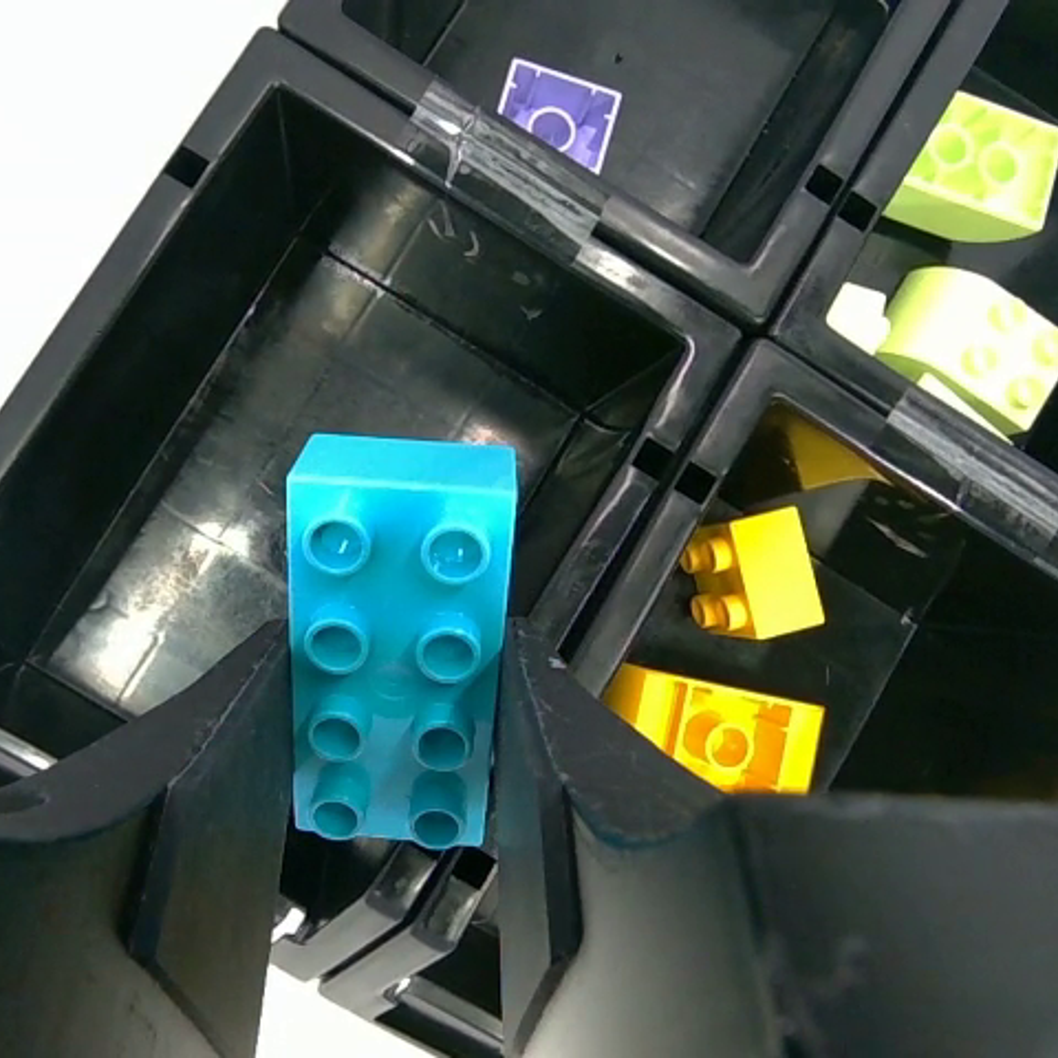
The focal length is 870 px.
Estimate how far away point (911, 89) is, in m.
0.185
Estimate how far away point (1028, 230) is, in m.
0.244
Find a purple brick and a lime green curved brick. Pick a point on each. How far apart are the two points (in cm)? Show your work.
Purple brick: pixel (567, 111), depth ≈ 23.3 cm
Lime green curved brick: pixel (979, 186), depth ≈ 24.4 cm
Gap in the image plane ≈ 12.1 cm
Depth gap = 24.4 - 23.3 = 1.1 cm
Total distance = sqrt(gap in the image plane^2 + depth gap^2) = sqrt(12.1^2 + 1.1^2) = 12.1 cm
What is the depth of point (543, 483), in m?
0.247
